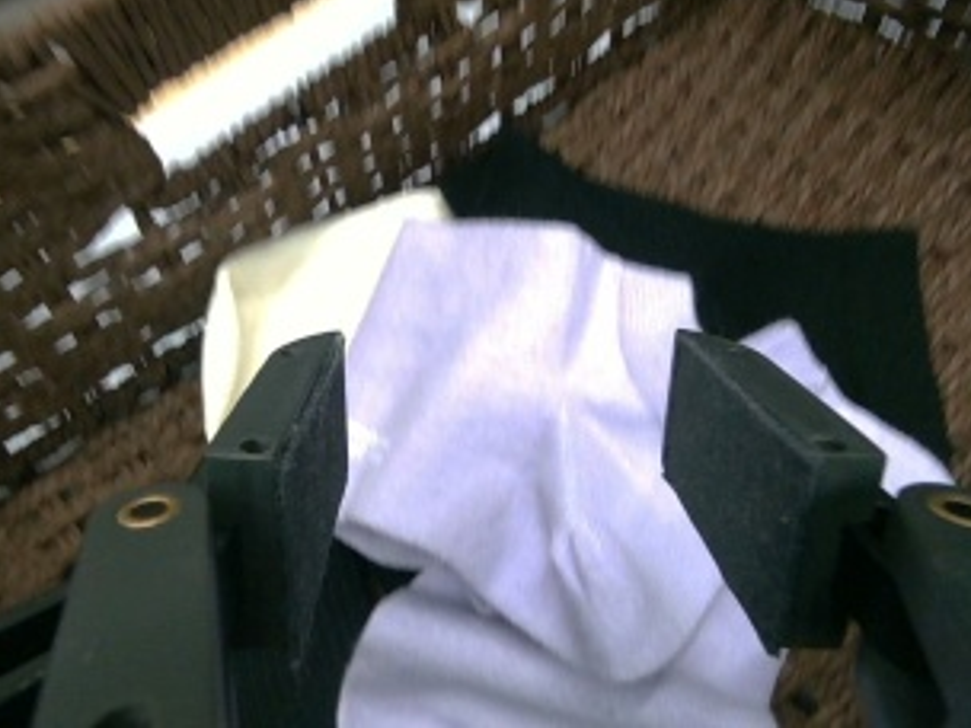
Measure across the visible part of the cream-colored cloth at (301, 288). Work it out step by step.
Actual size ~ 8.5 cm
Endpoints: (202, 361), (435, 192)
Apparent size = sqrt((435 - 202)**2 + (361 - 192)**2) = 288 px
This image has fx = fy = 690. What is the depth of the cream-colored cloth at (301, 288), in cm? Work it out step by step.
Depth = focal length * actual size / apparent size = 690 * 8.5 / 288 = 20.4 cm
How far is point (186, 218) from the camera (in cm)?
18.5
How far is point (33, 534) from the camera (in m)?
0.202
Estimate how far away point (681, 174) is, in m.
0.227
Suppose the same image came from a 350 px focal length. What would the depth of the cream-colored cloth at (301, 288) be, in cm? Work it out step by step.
Depth = focal length * actual size / apparent size = 350 * 8.5 / 288 = 10.3 cm
